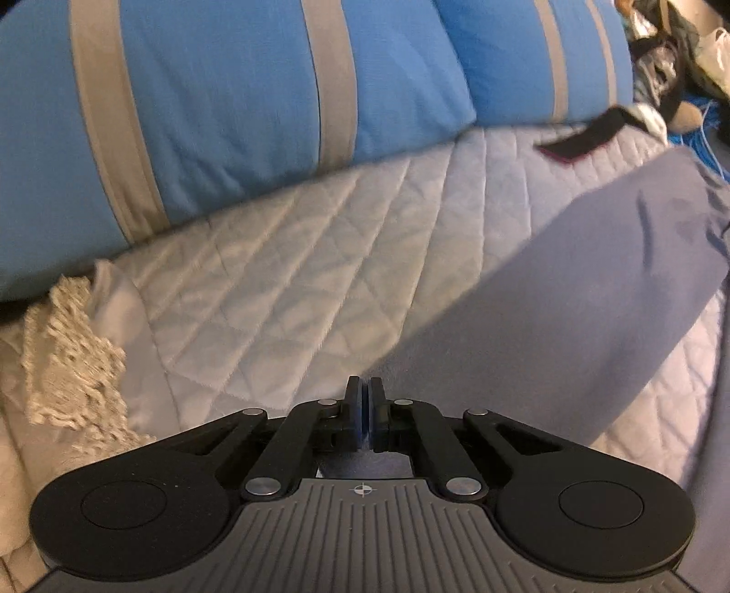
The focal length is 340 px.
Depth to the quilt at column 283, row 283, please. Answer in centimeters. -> 23.5 centimeters.
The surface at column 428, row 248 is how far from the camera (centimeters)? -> Estimated at 25.3 centimeters.
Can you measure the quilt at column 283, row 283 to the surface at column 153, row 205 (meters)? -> Estimated: 0.140 meters.
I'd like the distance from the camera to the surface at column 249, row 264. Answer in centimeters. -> Estimated at 24.8 centimeters.
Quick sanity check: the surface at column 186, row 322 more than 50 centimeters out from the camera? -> No.
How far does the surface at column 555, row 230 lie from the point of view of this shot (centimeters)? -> Roughly 23.2 centimeters from the viewpoint.
